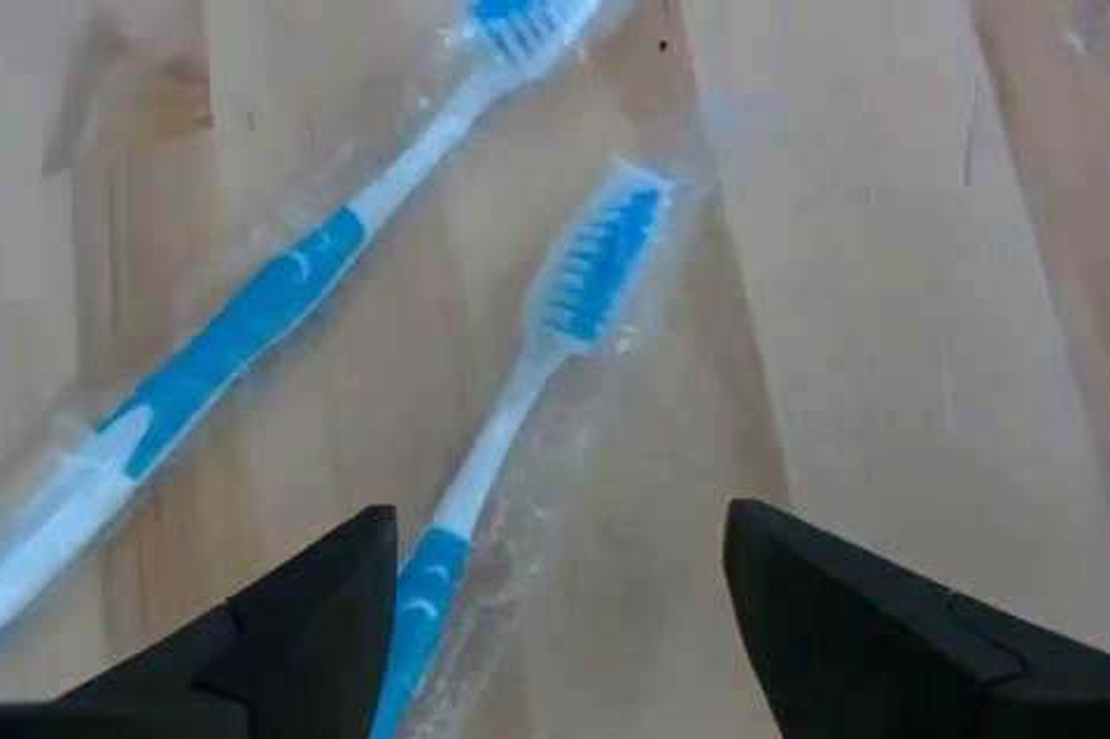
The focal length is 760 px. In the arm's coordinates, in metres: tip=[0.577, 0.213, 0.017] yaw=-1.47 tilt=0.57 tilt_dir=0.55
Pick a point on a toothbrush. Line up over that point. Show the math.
Toothbrush: pixel (236, 329)
Where the gripper would land: (588, 540)
Error right in the image ≈ -0.060 m
Error up in the image ≈ 0.036 m
Image right, in the arm's axes = (cos(yaw), sin(yaw)) = (cos(-1.47), sin(-1.47)) = (0.101, -0.995)
Image up, in the arm's axes = (-sin(yaw), cos(yaw)) = (0.995, 0.101)
Move = error right × image right + error up × image up = -0.060 × (0.101, -0.995) + 0.036 × (0.995, 0.101) = (0.030, 0.063) m
New position = tip + move = (0.577, 0.213) + (0.030, 0.063) = (0.607, 0.276) m
Distance to move = √(0.030² + 0.063²) = 0.070 m
Lined up before the move (within 0.02 m)? 0.070 ≥ 0.02, so no
